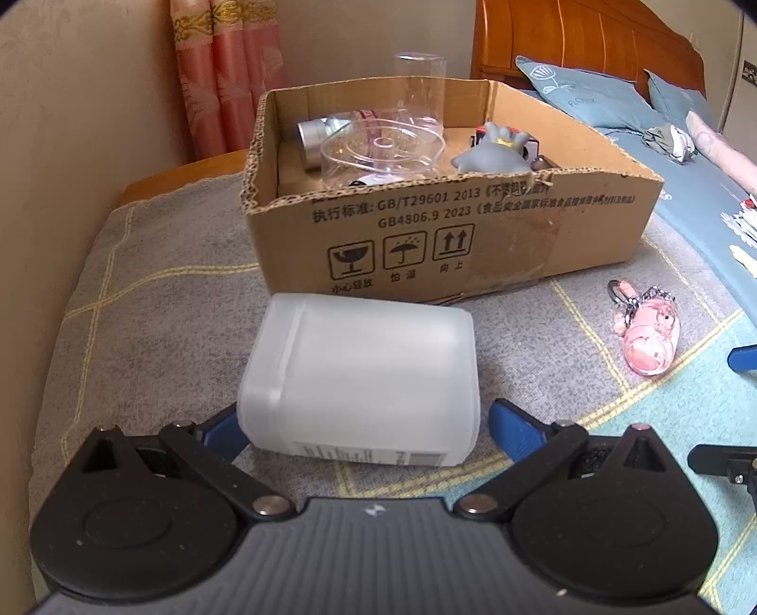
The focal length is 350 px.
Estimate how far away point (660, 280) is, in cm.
21.0
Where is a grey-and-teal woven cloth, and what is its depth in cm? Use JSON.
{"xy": [156, 321], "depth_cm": 17.9}
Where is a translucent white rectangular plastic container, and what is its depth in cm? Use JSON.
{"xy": [364, 378], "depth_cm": 11.6}
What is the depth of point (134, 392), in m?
0.150
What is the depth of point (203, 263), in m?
0.210
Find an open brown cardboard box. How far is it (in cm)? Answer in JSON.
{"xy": [450, 236], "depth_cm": 15.3}
